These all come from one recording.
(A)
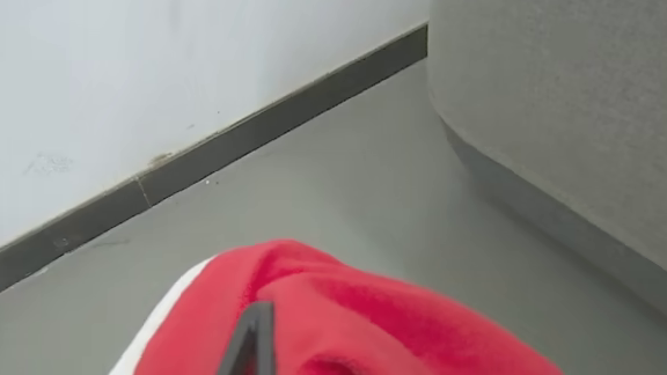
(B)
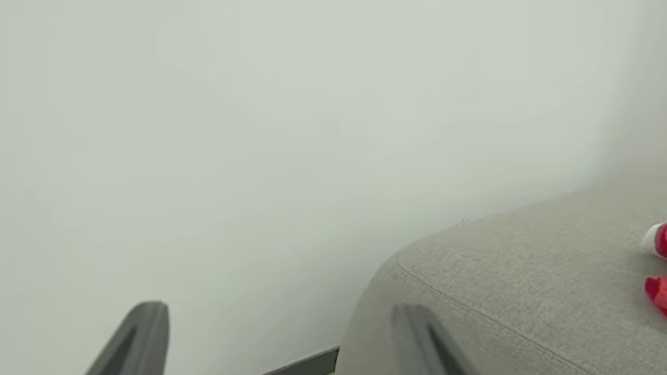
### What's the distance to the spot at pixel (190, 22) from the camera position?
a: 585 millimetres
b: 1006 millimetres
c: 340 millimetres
a: 585 millimetres

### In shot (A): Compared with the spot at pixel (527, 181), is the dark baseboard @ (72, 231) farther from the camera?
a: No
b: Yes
b: Yes

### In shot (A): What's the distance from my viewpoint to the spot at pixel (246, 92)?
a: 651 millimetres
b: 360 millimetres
a: 651 millimetres

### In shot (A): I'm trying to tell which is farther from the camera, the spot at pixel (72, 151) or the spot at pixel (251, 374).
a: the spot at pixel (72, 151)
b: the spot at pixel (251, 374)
a: the spot at pixel (72, 151)

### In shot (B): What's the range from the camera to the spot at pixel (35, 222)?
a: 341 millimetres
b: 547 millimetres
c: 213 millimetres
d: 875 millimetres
b: 547 millimetres

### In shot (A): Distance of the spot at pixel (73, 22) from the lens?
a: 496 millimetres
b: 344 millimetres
a: 496 millimetres

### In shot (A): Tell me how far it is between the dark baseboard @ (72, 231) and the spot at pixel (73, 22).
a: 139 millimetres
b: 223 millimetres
b: 223 millimetres

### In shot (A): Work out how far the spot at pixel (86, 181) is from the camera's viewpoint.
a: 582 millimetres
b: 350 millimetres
a: 582 millimetres

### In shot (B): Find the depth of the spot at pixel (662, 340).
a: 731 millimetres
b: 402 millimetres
b: 402 millimetres

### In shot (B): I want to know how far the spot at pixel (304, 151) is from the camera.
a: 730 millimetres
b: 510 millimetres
a: 730 millimetres

